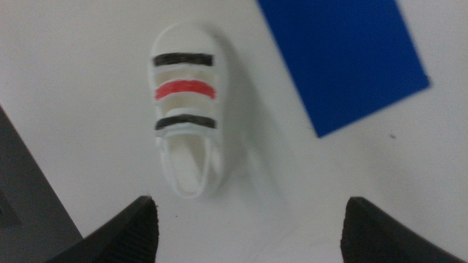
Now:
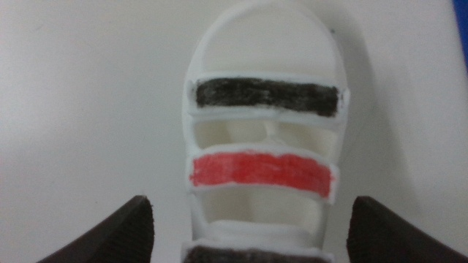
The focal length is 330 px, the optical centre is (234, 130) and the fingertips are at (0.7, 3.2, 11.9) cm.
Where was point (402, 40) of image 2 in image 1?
[248, 39]
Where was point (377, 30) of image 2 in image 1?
[236, 35]
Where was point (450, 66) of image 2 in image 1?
[272, 49]
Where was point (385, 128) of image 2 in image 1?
[249, 81]
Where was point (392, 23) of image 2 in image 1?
[242, 32]
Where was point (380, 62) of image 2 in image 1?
[240, 49]
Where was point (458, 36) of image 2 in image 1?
[272, 35]
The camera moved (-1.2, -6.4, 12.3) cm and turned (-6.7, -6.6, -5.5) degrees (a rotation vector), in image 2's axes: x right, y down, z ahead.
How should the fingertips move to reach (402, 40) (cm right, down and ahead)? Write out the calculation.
In image 1: (248, 39)
Lens distortion: small
With the camera's turn undone = (248, 39) rotated by (6.7, 6.6, 5.5) degrees = (299, -2)
Shift in x = 299 − 402 = -103 px
Pixels from centre = 299 − 234 = 65 px
Depth = (focal length × move right − pixels from centre × move ahead) ÷ shift = (330 × (-1.2) − 65 × 12.3) ÷ (-103) = (-396 − 799.5) ÷ (-103) = -1195.5 ÷ (-103) = 11.6 cm
Right of the camera = (x − centre x) × depth ÷ focal length = (402 − 234) × 11.6 ÷ 330 = 5.9 cm
Down from the camera = (y − centre y) × depth ÷ focal length = (40 − 130) × 11.6 ÷ 330 = -3.2 cm
Offset = (right, down, depth) − fingertips = (5.9, -3.2, 11.6) − (0.7, 3.2, 11.9) = (5.2, -6.4, -0.3) cm
If I closed now, would that point be between the fingertips? no
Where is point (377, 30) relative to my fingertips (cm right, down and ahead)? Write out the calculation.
In image 1: (236, 35)
Lens distortion: small
With the camera's turn undone = (236, 35) rotated by (6.7, 6.6, 5.5) degrees = (287, -7)
Shift in x = 287 − 377 = -90 px
Pixels from centre = 287 − 234 = 53 px
Depth = (focal length × move right − pixels from centre × move ahead) ÷ shift = (330 × (-1.2) − 53 × 12.3) ÷ (-90) = (-396 − 651.9) ÷ (-90) = -1047.9 ÷ (-90) = 11.6 cm
Right of the camera = (x − centre x) × depth ÷ focal length = (377 − 234) × 11.6 ÷ 330 = 5.0 cm
Down from the camera = (y − centre y) × depth ÷ focal length = (30 − 130) × 11.6 ÷ 330 = -3.5 cm
Offset = (right, down, depth) − fingertips = (5.0, -3.5, 11.6) − (0.7, 3.2, 11.9) = (4.3, -6.7, -0.3) cm
If I closed now, would that point be between the fingertips? no
